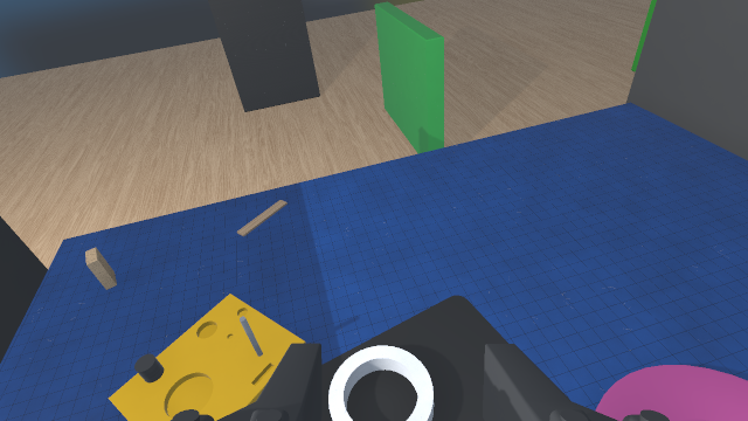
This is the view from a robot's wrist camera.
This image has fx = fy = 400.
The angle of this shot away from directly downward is 51 deg.
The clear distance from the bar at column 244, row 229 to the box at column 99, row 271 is 0.187 meters.
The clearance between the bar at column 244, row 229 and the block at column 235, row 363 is 0.139 meters.
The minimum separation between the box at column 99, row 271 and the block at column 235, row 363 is 0.188 meters.
